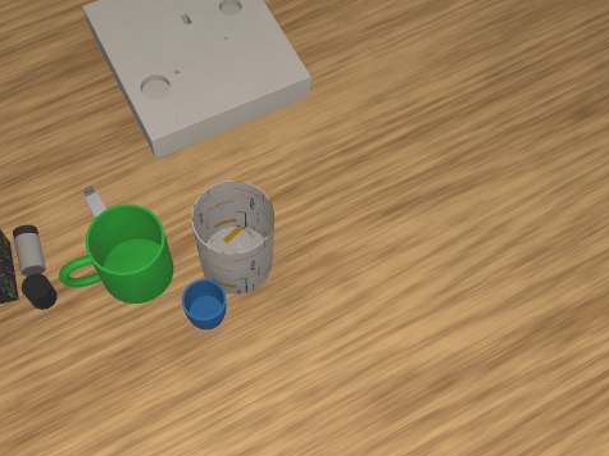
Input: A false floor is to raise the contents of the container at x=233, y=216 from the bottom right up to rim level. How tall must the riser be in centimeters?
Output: 9.7 centimeters
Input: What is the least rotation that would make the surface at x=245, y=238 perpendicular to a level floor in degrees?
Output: 90°
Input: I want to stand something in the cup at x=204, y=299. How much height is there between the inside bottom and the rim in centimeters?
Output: 3.5 centimeters
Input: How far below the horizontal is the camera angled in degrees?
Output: 63°
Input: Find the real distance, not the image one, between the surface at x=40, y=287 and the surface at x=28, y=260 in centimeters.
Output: 3.8 centimeters
